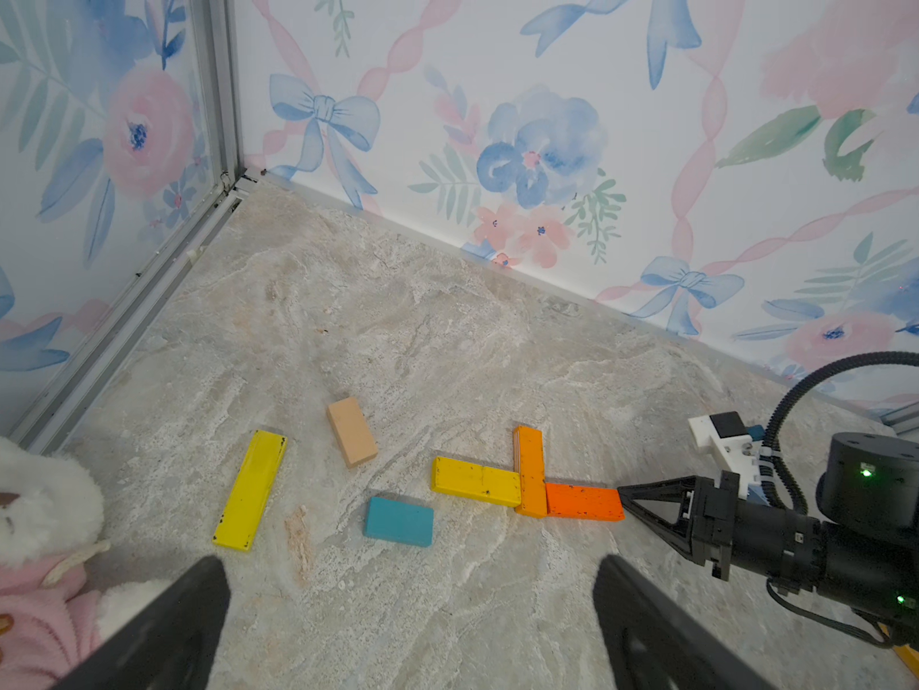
For the long yellow block at (251, 487) to get to the loose teal block at (398, 522), it must be dragged across the image to the right.
The bare wood block at (351, 432) is, relative to the gripper in this image, on the left.
